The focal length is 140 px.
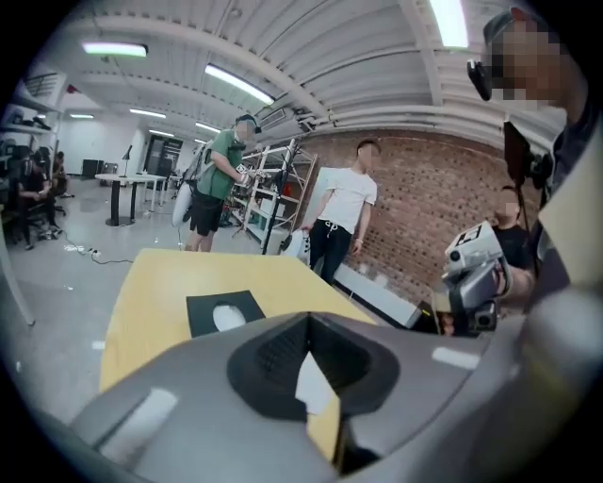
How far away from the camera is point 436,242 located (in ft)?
4.056

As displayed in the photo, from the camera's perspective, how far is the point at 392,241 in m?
1.601

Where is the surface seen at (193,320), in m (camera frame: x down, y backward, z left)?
(0.109, -0.151, 0.152)

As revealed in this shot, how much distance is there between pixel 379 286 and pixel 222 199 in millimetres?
1988

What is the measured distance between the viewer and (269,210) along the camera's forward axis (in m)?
2.427

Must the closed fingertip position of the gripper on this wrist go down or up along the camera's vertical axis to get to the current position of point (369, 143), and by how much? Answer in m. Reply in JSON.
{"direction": "up", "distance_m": 0.915}

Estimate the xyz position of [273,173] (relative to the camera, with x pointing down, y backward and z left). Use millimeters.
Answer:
(-1284, -2510, 584)

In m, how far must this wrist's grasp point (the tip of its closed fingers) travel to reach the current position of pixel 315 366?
0.212

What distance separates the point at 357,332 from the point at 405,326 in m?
2.047

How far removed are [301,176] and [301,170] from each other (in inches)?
6.28

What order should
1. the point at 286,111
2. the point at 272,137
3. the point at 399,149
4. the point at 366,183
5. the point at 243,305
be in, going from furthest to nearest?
the point at 272,137 → the point at 286,111 → the point at 399,149 → the point at 366,183 → the point at 243,305

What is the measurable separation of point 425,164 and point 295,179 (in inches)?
85.40

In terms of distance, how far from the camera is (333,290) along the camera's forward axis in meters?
0.523

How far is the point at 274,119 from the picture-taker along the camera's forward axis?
245.8cm

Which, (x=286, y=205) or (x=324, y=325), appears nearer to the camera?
(x=324, y=325)

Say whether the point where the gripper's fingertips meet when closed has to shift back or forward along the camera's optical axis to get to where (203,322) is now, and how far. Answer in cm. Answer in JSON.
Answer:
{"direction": "forward", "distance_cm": 4.6}

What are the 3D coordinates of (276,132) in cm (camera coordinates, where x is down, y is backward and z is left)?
(-273.8, -305.2, 70.9)

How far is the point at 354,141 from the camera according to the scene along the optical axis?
199.3cm

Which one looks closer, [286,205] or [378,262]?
[378,262]

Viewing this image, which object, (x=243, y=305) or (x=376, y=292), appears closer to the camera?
(x=243, y=305)

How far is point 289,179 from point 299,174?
0.248 meters

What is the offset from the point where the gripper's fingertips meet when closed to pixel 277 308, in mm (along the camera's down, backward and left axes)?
(118, -230, 77)

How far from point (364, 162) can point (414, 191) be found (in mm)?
856

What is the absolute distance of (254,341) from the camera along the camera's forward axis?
6.9 centimetres

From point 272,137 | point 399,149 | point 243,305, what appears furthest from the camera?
point 272,137

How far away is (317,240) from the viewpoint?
129.2 cm

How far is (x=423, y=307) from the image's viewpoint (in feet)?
4.105
